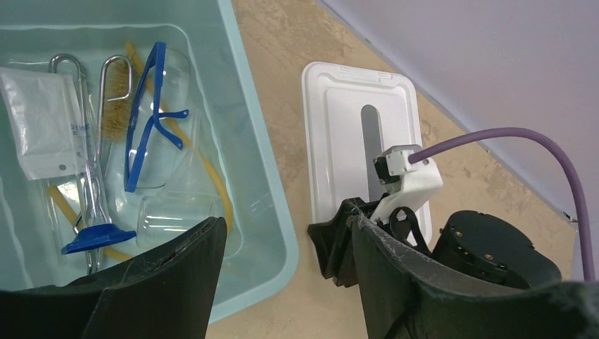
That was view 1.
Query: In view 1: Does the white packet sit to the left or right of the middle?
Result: left
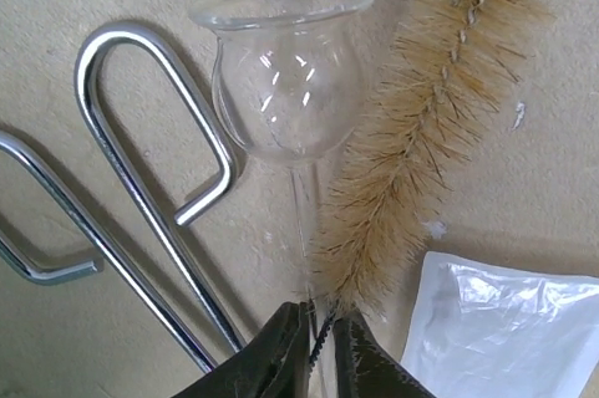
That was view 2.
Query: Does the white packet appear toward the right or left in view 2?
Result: right
